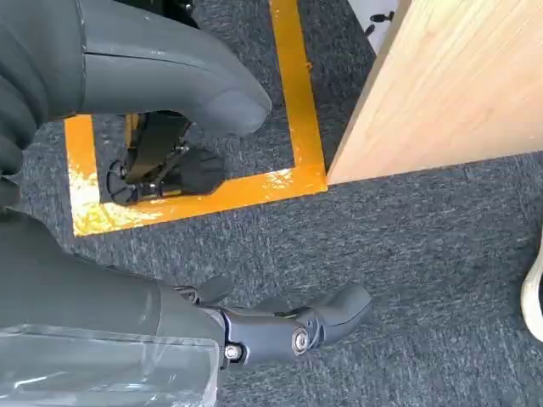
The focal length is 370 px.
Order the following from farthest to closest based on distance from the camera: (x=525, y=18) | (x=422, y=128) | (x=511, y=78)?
(x=422, y=128)
(x=511, y=78)
(x=525, y=18)

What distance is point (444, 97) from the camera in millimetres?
409

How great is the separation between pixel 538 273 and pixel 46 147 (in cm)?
103.0

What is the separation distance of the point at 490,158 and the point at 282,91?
0.460 m

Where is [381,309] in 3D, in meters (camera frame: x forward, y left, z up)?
(0.713, -0.214, -0.208)

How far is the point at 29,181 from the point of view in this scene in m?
0.794

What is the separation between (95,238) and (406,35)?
0.707 m

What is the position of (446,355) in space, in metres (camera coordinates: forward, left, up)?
(0.695, -0.335, -0.292)

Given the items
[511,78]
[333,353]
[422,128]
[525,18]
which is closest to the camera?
[525,18]

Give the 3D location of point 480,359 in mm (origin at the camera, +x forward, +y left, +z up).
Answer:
(692, -400, -298)

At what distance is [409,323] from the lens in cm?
70.8

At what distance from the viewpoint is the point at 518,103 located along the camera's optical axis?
1.536 ft

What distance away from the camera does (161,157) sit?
0.562 m

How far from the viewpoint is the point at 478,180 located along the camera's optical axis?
0.755m

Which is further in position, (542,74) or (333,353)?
(333,353)

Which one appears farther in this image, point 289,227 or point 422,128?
point 289,227

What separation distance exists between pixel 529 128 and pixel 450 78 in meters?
0.323

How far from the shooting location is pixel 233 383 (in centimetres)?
69.4

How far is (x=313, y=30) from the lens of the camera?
32.63 inches

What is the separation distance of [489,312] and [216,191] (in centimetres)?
59.4

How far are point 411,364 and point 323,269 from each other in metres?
0.242

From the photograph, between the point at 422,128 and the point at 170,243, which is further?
the point at 170,243

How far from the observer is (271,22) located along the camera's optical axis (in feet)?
2.742
